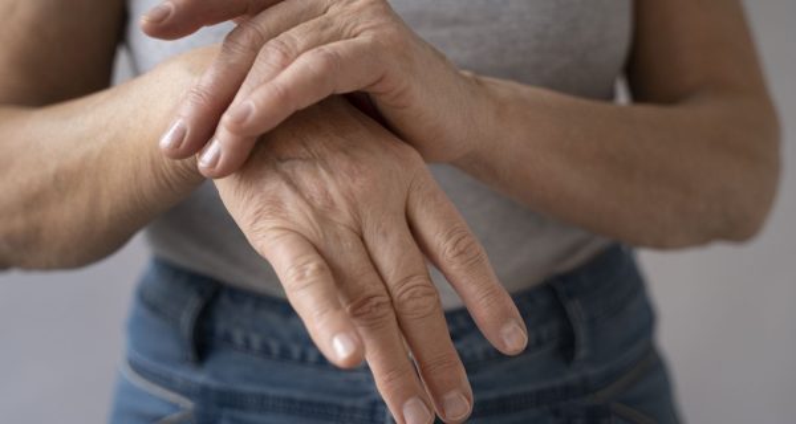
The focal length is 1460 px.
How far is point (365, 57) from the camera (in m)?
0.77
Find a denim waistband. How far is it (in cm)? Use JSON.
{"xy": [254, 331], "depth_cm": 93.6}
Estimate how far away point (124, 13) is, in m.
0.95
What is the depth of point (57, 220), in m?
0.88
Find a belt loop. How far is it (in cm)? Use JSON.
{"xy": [573, 319], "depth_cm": 95.5}
